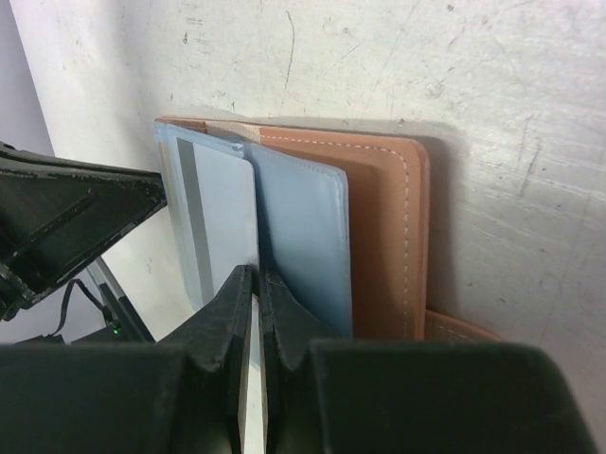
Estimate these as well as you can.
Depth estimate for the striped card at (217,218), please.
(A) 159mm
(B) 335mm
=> A
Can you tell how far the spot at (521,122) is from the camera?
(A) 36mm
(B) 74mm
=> B
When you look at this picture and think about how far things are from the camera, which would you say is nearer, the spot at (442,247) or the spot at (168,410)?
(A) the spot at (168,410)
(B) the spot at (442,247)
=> A
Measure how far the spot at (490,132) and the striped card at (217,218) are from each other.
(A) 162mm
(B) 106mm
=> B
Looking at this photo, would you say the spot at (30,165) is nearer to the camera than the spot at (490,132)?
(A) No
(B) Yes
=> A
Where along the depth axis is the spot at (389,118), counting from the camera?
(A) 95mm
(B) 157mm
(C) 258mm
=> A
